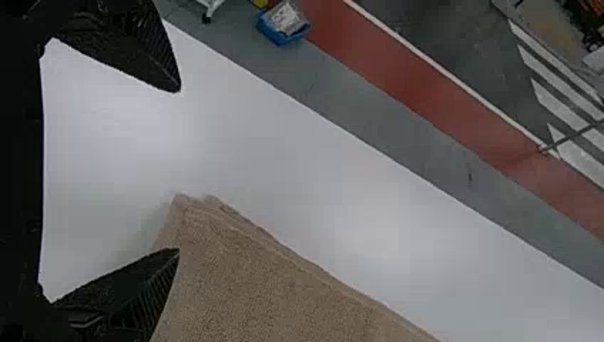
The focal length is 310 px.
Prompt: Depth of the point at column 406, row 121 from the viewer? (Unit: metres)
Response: roughly 2.08 m

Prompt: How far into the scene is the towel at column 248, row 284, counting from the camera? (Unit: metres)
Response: roughly 0.26 m

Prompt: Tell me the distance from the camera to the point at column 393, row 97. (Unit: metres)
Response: roughly 2.16 m

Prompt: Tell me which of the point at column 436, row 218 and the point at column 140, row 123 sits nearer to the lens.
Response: the point at column 140, row 123

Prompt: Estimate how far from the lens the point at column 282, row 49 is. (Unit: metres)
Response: roughly 1.84 m

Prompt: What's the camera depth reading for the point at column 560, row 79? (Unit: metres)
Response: roughly 4.75 m

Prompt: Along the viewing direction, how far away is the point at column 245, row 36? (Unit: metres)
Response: roughly 1.74 m

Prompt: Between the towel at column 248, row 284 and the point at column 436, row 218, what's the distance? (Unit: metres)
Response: roughly 0.28 m

